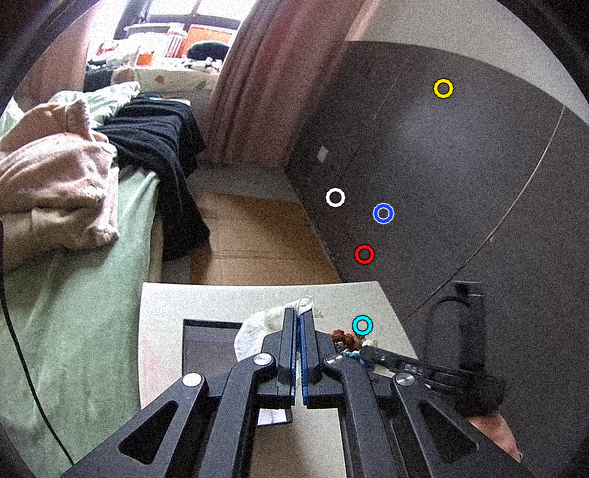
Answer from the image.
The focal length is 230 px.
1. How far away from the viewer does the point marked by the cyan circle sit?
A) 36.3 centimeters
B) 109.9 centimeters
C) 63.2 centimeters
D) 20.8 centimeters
A)
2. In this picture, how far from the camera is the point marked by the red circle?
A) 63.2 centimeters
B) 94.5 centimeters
B)
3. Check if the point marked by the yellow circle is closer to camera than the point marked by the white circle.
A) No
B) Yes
B)
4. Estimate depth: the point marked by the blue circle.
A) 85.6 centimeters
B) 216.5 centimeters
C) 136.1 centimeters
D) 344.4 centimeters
A)
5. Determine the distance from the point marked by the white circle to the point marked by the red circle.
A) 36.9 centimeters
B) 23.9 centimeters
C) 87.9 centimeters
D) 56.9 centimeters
A)
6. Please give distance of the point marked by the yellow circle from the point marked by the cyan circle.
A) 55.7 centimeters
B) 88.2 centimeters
B)
